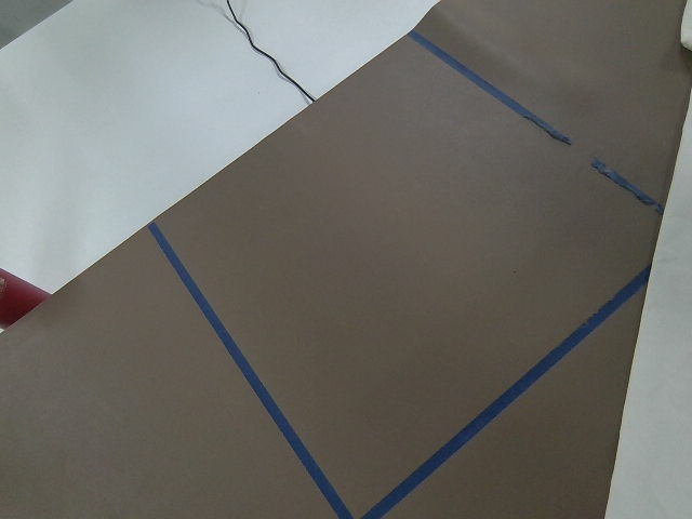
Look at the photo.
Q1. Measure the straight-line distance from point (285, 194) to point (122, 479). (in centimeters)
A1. 32.8 centimeters.

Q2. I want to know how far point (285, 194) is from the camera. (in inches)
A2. 22.4 inches.

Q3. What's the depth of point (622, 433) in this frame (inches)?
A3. 15.8 inches.

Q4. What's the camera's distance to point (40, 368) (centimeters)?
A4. 53.2 centimeters.

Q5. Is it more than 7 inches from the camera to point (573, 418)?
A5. Yes.

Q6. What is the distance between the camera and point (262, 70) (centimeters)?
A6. 81.4 centimeters.

